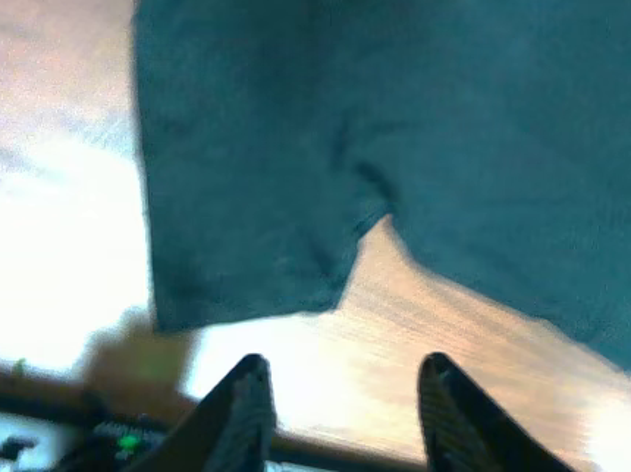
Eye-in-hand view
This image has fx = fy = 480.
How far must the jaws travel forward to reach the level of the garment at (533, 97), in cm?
I'd say 28.3cm.
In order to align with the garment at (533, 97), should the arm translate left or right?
Right, I think.
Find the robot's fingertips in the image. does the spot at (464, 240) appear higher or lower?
In the image, the spot at (464, 240) appears higher than the robot's fingertips.
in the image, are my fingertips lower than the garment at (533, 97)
Yes.
